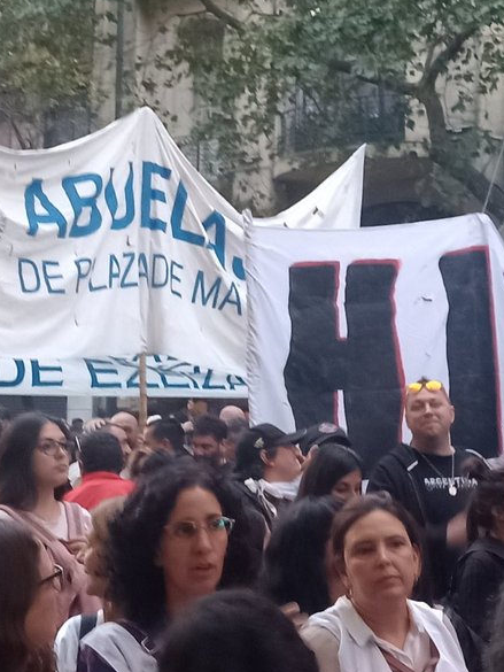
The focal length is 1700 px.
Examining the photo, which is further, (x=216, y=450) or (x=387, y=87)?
(x=387, y=87)

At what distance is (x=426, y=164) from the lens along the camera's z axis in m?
17.7

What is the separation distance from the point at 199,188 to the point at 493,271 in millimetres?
1847

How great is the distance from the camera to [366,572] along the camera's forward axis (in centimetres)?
363

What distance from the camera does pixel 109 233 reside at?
7.78 m

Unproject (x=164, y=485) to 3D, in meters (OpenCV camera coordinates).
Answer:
(-0.18, 0.31, 3.60)

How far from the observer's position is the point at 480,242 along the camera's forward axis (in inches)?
274

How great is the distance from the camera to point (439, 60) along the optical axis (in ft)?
50.8

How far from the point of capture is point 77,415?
1949cm

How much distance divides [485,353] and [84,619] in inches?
123

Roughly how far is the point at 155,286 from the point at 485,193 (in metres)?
9.49

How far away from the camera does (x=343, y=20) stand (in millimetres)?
15211

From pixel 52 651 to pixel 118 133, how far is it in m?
5.08

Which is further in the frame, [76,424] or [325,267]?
[76,424]

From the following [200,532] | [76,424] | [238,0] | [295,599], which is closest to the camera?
[200,532]

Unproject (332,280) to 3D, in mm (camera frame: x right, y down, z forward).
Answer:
(337, -231, 7112)

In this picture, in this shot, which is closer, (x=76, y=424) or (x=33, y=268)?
(x=33, y=268)

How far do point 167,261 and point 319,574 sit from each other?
12.7 ft

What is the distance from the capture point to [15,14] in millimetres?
16465

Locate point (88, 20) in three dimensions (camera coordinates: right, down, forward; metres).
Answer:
(-1.65, -3.18, 17.03)

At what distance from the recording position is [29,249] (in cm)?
766

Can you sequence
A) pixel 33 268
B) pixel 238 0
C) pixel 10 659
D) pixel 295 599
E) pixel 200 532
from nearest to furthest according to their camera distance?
pixel 10 659
pixel 200 532
pixel 295 599
pixel 33 268
pixel 238 0

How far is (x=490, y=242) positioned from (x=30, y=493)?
251 cm
